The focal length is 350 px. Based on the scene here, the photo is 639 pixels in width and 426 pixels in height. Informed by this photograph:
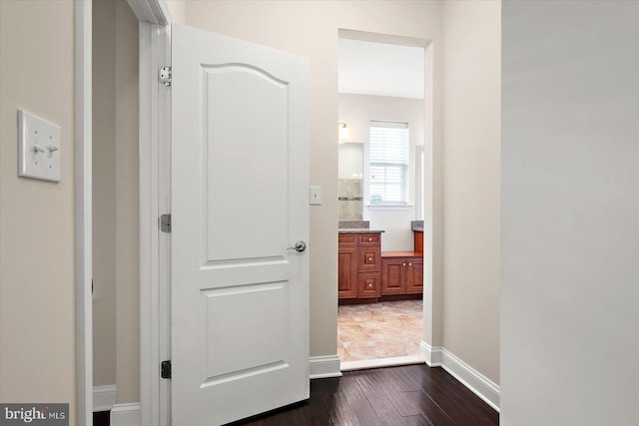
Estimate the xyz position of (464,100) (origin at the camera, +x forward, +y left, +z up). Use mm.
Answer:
(2338, -967, 751)

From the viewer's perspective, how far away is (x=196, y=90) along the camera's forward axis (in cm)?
178

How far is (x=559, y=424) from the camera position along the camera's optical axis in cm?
86

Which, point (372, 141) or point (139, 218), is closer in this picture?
point (139, 218)

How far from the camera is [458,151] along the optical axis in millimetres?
2418

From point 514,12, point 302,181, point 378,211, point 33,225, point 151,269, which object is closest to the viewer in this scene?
point 33,225

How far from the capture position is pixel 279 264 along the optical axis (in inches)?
79.7

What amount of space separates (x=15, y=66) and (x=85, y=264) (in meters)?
0.43

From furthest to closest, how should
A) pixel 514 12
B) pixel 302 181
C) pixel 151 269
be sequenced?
pixel 302 181 → pixel 151 269 → pixel 514 12

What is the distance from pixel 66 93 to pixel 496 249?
2094 mm

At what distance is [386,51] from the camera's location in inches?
144

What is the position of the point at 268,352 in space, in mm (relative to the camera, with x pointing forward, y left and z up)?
(1970, 288, -784)

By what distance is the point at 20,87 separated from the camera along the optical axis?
1.99ft

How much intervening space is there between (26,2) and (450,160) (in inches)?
94.2

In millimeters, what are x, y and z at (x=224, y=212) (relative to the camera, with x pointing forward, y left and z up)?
(1853, 503, 5)

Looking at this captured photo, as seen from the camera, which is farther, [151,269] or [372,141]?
[372,141]

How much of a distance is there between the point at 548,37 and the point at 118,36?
193 centimetres

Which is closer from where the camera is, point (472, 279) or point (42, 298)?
point (42, 298)

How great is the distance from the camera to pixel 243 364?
6.21 feet

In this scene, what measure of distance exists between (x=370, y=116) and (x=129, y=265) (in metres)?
3.97

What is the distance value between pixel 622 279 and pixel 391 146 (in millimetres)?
4588

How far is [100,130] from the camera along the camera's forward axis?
2002mm

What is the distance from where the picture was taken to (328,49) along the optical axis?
7.89 feet
